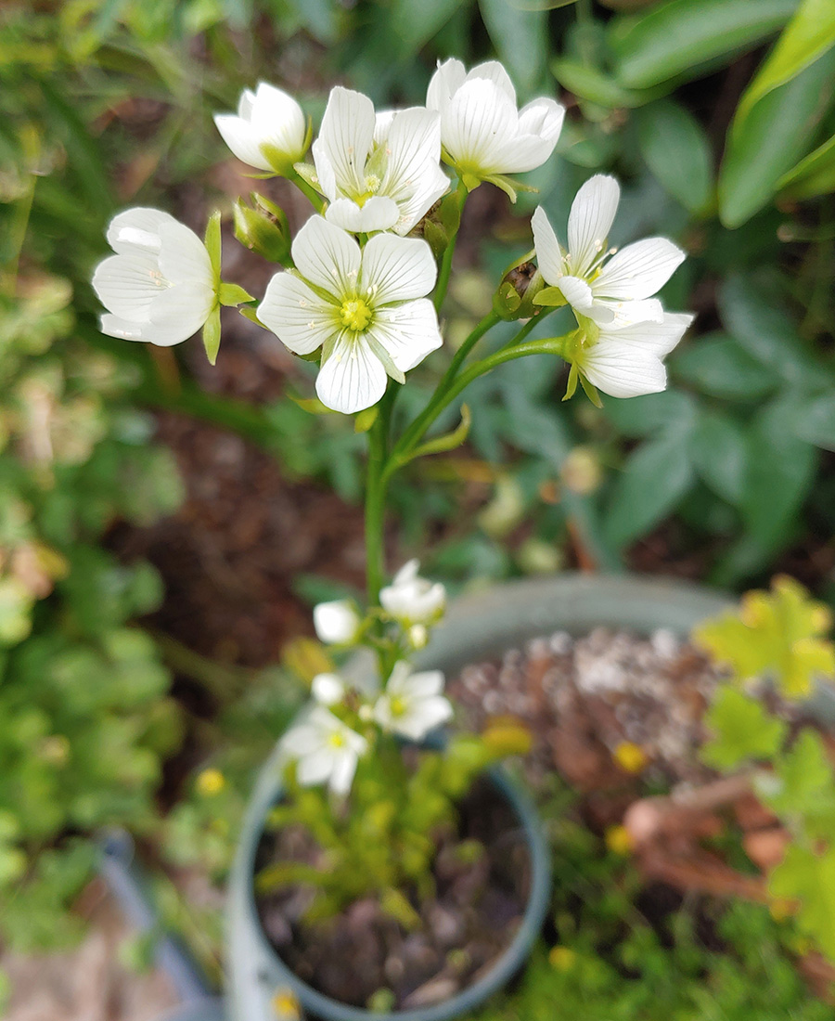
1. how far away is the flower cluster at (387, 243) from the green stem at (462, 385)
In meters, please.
About 0.020 meters.
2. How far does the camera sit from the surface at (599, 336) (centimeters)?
Somewhere near 12.4 centimeters.
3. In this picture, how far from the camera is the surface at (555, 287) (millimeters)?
The surface at (555, 287) sits about 120 millimeters away.
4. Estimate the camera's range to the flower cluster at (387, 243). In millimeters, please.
I'd estimate 116 millimeters.
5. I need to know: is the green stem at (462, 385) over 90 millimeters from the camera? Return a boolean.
true
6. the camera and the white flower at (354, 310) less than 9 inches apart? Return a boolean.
true
